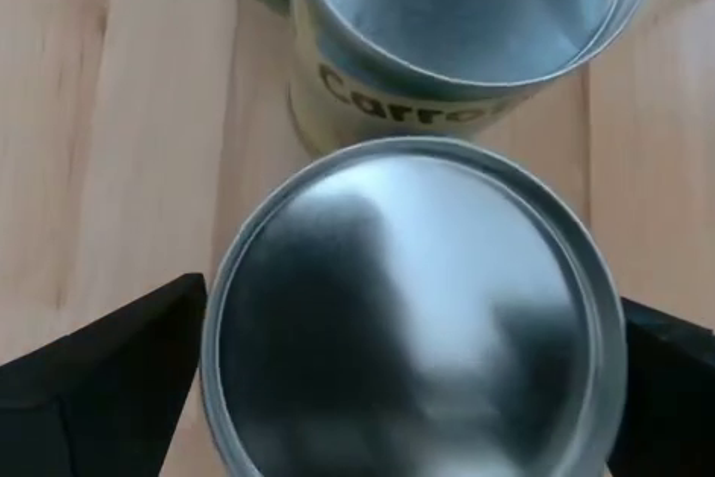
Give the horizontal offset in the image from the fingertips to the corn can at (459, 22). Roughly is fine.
12 millimeters to the right
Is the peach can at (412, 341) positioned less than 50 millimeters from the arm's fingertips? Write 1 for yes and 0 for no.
1
